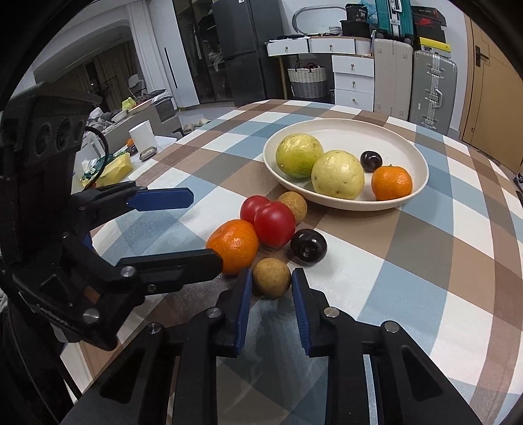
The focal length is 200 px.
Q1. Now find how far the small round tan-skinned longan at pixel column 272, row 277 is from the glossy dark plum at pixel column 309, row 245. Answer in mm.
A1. 35 mm

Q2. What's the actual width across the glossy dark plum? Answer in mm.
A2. 26 mm

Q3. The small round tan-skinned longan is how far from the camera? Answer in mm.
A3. 117 mm

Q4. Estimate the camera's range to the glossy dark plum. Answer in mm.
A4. 134 mm

